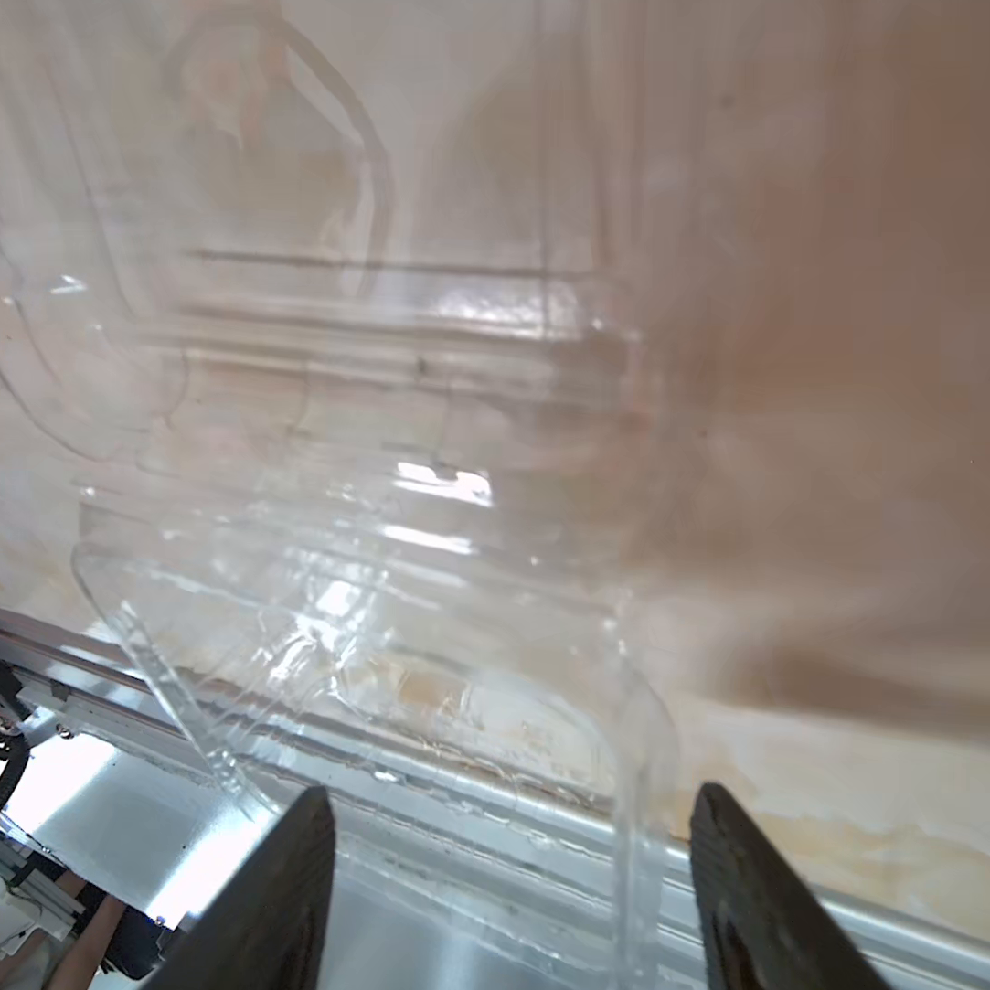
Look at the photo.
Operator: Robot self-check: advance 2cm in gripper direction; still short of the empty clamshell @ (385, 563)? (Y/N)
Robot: Y
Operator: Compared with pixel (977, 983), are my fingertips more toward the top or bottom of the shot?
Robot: top
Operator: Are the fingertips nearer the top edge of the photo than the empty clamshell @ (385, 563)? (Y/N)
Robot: N
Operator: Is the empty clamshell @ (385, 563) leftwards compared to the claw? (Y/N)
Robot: Y
